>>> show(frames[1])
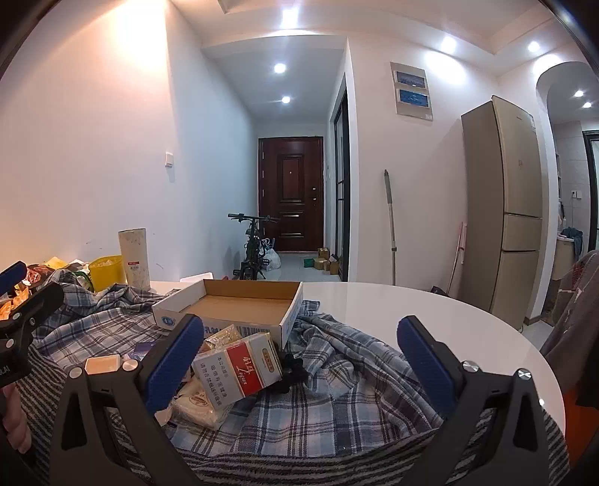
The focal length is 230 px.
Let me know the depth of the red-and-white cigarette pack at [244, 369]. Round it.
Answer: 20 cm
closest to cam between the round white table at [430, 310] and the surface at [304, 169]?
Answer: the round white table at [430, 310]
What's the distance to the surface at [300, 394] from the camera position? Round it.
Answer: 22 cm
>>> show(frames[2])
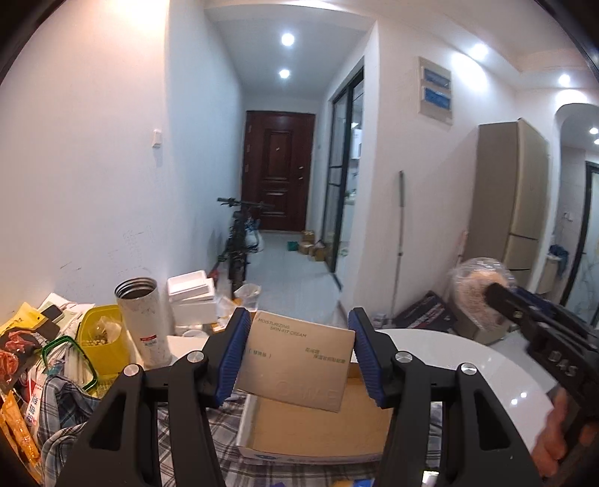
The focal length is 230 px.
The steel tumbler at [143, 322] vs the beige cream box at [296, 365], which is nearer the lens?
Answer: the beige cream box
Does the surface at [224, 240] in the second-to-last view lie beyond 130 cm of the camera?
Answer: yep
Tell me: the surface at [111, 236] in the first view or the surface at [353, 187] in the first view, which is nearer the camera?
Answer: the surface at [111, 236] in the first view
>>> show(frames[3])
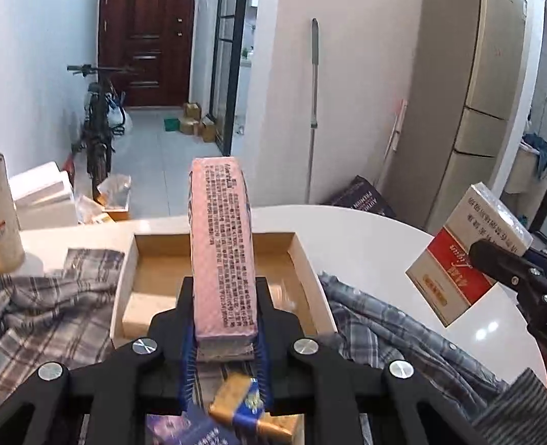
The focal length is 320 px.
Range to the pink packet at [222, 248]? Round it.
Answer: 10 cm
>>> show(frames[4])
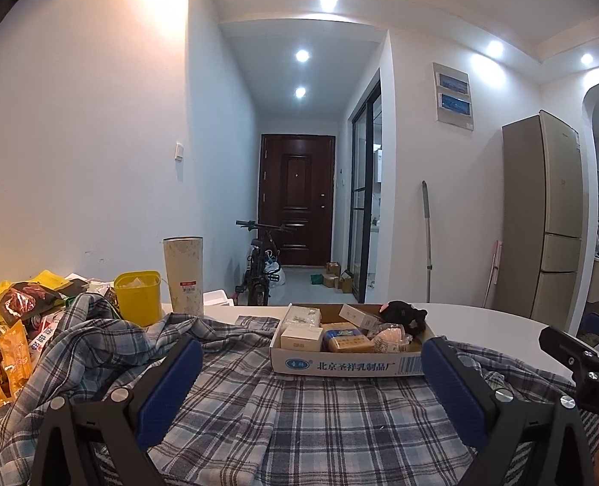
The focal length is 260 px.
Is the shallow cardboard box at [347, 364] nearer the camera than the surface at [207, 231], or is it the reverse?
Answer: the shallow cardboard box at [347, 364]
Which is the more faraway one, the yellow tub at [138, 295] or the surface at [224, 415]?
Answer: the yellow tub at [138, 295]
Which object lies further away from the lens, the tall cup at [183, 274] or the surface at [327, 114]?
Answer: the surface at [327, 114]
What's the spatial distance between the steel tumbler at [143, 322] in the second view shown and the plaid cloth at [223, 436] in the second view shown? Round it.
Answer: 22 cm
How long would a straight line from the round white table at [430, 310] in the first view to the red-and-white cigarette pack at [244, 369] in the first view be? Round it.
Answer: 41 cm
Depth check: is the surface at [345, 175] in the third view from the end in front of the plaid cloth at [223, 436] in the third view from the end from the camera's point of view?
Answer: nope
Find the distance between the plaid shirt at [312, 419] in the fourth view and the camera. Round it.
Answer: 24 cm
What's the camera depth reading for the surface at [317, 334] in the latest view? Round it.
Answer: 34 cm
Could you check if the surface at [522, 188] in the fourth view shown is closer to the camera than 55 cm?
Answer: nope
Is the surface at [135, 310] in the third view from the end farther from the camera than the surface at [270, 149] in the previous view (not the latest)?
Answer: nope
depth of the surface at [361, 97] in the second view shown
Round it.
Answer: 192 cm
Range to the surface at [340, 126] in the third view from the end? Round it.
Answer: 241 cm
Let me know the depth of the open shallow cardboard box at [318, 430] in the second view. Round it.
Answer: 27 cm
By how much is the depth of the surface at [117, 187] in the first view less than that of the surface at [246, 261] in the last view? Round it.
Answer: 264 cm
